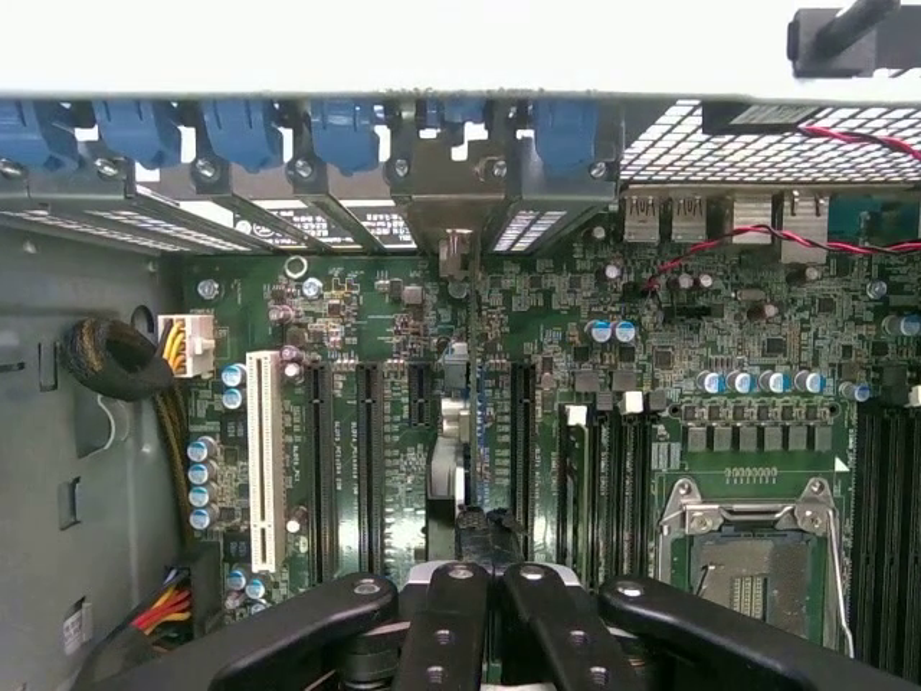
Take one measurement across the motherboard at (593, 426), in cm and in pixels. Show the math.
Physical size ≈ 27.5 cm
Edge pixels: (189, 405), (857, 440)
Size in pixels = sqrt((857 - 189)^2 + (440 - 405)^2) = 669 px
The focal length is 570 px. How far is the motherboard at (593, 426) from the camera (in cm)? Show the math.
Distance = focal length * physical size / size in pixels = 570 * 27.5 / 669 = 23.4 cm
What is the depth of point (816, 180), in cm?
18.7
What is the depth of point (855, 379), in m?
0.231
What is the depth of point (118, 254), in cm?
19.4
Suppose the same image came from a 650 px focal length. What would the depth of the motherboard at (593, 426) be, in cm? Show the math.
Distance = focal length * physical size / size in pixels = 650 * 27.5 / 669 = 26.7 cm
